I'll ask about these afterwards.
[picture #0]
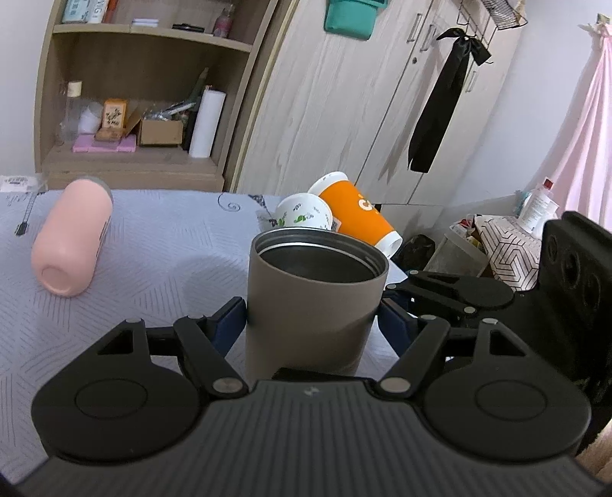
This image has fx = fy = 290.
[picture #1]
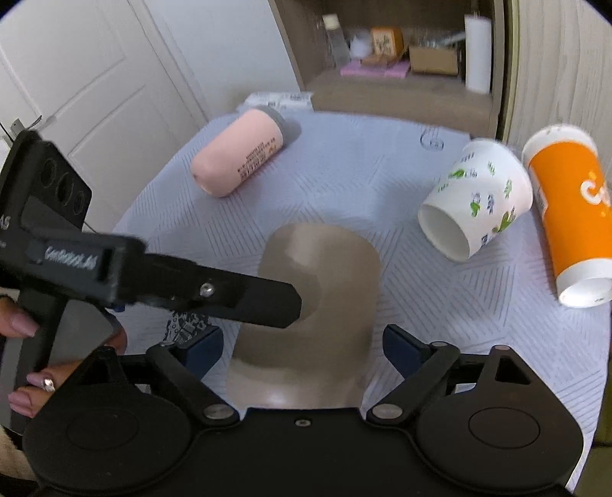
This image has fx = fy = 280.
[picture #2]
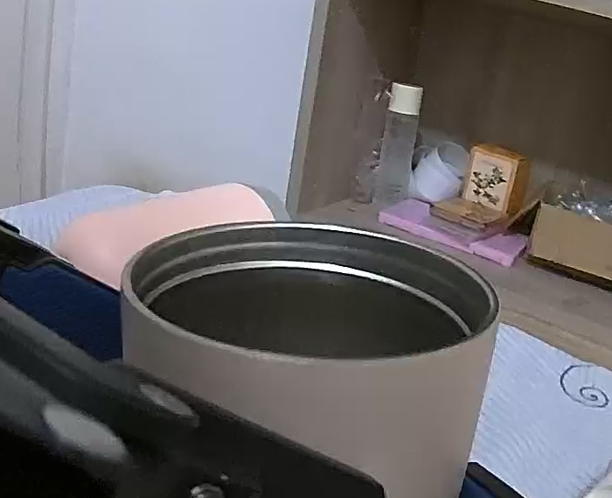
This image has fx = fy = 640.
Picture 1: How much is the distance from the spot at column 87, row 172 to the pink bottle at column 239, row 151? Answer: Best guess: 1.064 m.
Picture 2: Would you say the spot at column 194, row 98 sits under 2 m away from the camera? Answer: Yes
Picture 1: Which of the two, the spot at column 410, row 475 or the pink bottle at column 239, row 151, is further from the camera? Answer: the pink bottle at column 239, row 151
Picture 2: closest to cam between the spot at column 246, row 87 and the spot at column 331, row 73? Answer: Closer: the spot at column 331, row 73
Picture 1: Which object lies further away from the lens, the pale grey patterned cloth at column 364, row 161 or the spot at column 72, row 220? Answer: Probably the pale grey patterned cloth at column 364, row 161.
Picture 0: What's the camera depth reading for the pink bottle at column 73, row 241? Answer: I'd say 0.158 m.
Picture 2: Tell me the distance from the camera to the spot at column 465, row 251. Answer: That's 0.721 m.
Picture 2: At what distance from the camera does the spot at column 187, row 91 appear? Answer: The depth is 1.226 m.
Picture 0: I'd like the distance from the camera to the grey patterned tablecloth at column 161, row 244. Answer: Roughly 0.266 m.
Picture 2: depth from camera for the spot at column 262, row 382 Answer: The depth is 0.086 m.
